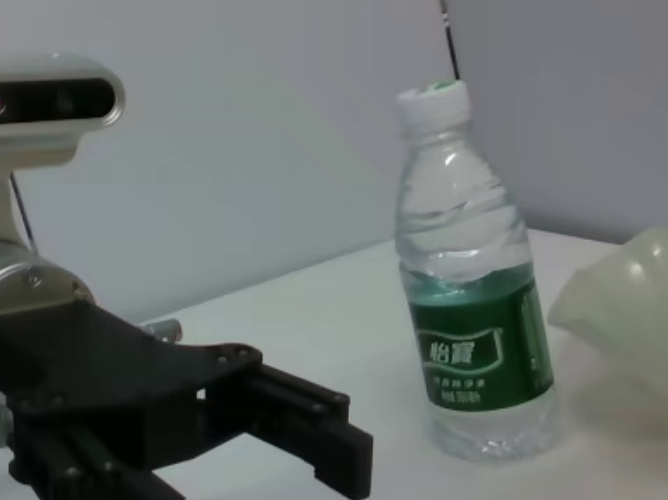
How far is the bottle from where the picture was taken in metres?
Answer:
0.473 metres.
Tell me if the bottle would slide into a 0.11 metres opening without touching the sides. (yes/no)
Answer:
Yes.
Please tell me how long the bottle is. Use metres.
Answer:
0.180 metres.
